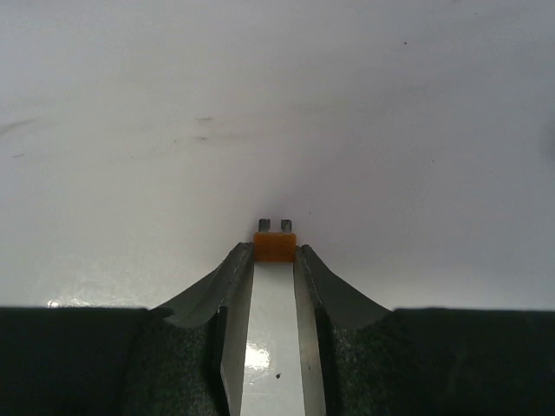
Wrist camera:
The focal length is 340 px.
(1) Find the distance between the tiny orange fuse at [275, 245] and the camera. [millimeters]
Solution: ~145 mm.
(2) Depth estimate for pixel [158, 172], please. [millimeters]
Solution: ~142 mm.
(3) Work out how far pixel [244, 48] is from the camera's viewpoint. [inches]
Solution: ~5.2 in.
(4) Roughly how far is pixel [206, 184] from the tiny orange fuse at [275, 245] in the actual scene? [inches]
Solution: ~1.5 in.
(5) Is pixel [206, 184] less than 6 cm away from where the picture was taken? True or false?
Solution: False.
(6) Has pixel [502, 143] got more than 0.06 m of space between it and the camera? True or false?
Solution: True.
